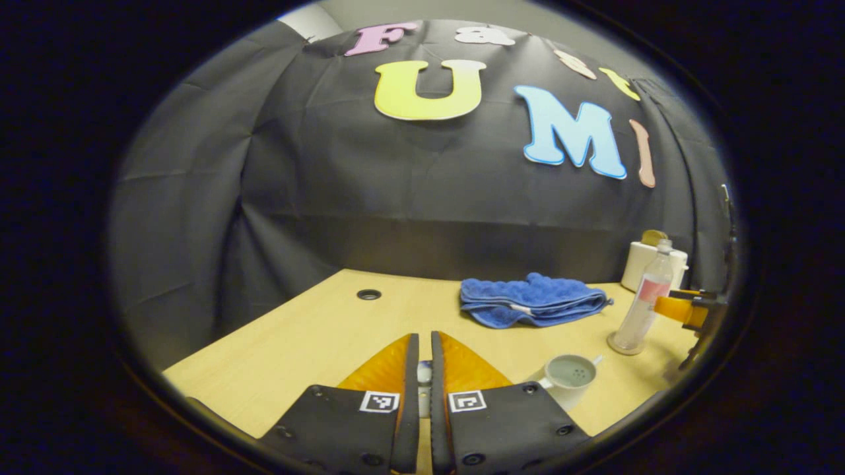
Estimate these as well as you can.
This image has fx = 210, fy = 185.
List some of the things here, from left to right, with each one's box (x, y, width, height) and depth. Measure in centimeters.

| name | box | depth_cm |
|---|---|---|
| yellow letter U | [374, 60, 112, 60] | 46.9 |
| blue towel | [461, 272, 152, 57] | 37.0 |

